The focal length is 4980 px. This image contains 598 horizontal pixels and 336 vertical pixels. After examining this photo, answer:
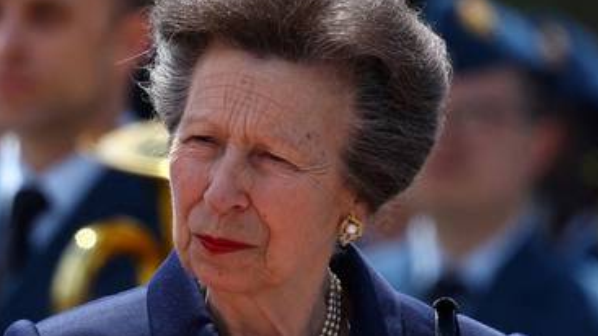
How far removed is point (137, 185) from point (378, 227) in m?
3.29

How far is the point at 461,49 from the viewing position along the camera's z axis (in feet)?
56.9

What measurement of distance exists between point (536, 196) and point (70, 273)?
284 inches

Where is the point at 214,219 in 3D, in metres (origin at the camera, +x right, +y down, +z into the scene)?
(-0.13, 0.08, 7.62)

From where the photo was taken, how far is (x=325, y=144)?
7.77 m

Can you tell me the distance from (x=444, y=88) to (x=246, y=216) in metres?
0.55

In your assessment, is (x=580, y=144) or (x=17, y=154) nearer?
(x=17, y=154)

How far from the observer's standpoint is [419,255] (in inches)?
675

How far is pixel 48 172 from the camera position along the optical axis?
12.5m

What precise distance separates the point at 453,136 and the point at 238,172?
9.30 meters

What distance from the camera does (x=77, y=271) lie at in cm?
1163

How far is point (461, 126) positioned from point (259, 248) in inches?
366

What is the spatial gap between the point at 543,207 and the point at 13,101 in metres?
6.68

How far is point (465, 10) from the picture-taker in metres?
17.7

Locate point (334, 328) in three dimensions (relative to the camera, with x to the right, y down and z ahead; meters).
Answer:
(0.06, 0.26, 8.04)

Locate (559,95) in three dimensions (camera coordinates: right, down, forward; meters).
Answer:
(0.98, -0.27, 18.71)

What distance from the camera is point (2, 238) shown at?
12.4m

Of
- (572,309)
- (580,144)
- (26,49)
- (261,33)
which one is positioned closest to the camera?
(261,33)

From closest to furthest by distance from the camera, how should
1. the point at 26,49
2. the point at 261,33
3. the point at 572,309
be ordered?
the point at 261,33 < the point at 26,49 < the point at 572,309

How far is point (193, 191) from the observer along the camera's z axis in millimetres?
7648

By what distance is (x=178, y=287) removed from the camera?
7.76m

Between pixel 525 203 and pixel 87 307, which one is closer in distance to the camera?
pixel 87 307
